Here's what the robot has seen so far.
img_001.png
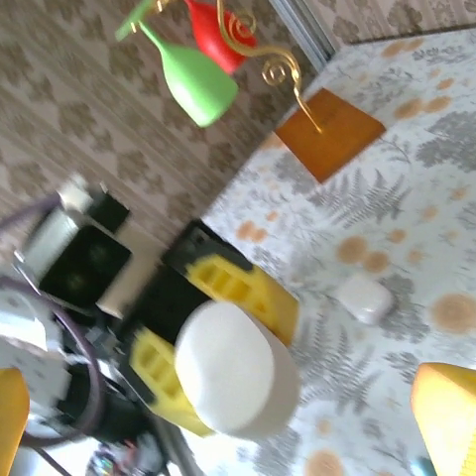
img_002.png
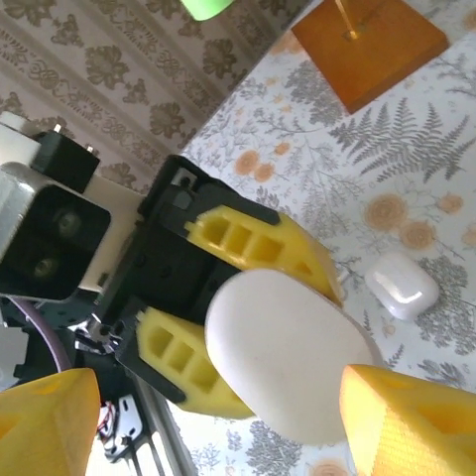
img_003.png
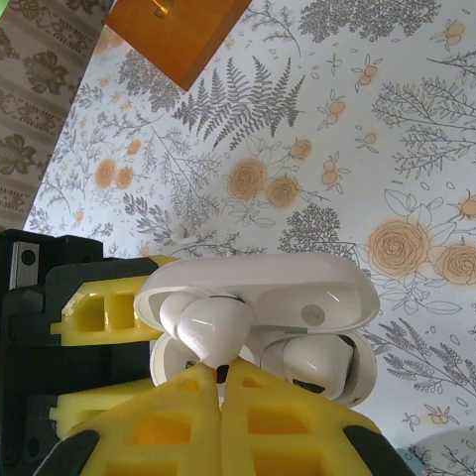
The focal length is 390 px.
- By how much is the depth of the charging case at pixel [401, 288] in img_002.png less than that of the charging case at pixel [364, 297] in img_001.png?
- 8.7 cm
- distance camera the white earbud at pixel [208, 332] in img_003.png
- Around 8.8 cm
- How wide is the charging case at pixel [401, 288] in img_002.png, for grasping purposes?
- Around 5.6 cm
